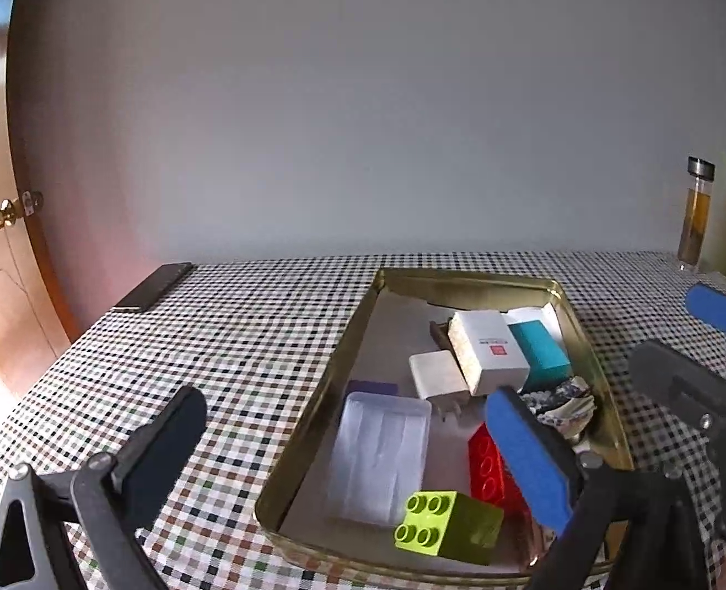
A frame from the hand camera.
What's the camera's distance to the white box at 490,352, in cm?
23.0
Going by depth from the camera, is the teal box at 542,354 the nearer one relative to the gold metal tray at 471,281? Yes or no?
yes
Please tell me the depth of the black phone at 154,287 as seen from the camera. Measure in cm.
47.1
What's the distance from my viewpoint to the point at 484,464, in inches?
6.8
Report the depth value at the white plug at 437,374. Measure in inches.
9.7
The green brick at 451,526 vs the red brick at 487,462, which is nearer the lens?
green brick
